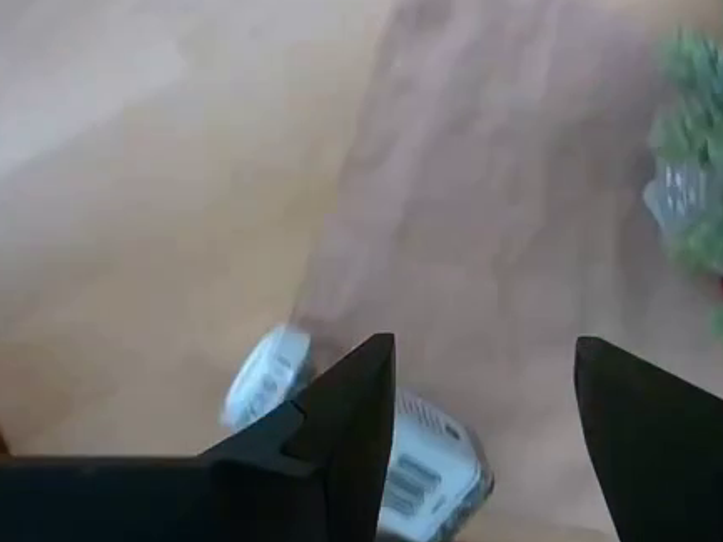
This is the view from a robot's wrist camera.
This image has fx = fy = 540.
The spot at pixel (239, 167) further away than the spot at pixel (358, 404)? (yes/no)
Yes.

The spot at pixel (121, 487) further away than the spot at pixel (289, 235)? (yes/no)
No.

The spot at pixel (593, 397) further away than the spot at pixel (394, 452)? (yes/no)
No.

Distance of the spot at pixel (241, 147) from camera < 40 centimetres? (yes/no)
Yes.

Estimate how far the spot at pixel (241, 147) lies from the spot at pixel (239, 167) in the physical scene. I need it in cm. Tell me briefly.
Straight line: 0.8 centimetres.

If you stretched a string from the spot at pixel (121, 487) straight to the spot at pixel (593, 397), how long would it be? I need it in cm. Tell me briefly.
Approximately 7.7 centimetres.

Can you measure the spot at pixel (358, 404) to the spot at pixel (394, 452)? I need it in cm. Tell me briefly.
Estimated: 13.5 centimetres.

